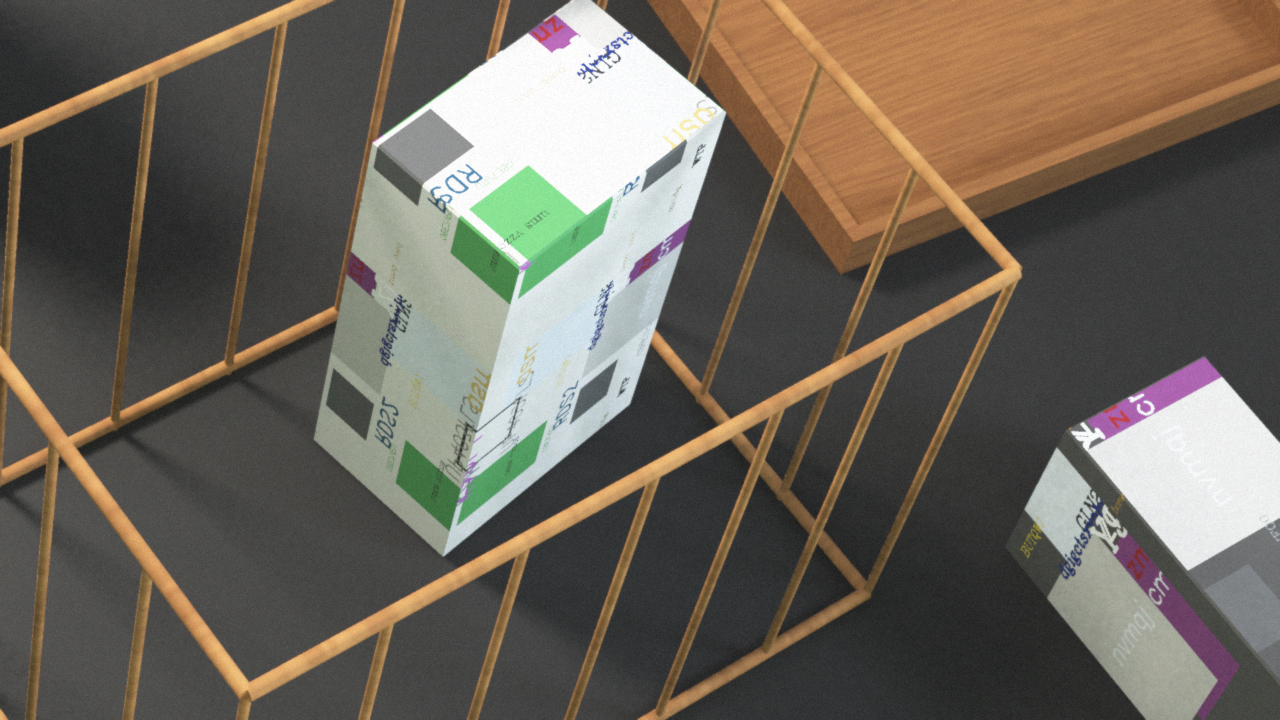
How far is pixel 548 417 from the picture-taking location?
112.4 cm

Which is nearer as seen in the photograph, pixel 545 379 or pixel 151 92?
pixel 151 92

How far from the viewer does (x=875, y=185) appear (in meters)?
1.260

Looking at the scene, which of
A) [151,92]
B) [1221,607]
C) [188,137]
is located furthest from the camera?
[188,137]

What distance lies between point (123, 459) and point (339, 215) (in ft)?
0.425

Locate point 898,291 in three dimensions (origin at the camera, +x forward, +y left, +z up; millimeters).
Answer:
(1237, -93, 25)

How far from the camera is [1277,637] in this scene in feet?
3.577

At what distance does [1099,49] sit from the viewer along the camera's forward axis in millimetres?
1319

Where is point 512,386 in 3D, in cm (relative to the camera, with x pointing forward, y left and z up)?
(107.3, 4.0, -0.8)

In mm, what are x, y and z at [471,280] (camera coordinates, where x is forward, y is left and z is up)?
(1028, 51, 24)

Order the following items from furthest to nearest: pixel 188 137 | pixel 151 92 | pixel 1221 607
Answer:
pixel 188 137 → pixel 1221 607 → pixel 151 92

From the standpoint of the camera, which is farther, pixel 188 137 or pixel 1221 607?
pixel 188 137

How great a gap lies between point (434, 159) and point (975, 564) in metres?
0.268

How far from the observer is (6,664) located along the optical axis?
1085 mm

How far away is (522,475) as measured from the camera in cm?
114.5

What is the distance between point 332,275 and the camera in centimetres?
119.5

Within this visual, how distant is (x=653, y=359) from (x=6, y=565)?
0.239m

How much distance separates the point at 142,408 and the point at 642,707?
0.195m

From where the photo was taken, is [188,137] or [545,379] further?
[188,137]

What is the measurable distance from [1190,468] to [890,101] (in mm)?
227

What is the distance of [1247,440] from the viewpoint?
3.717ft

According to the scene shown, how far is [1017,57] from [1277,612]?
11.65 inches

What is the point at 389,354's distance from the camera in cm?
108.6
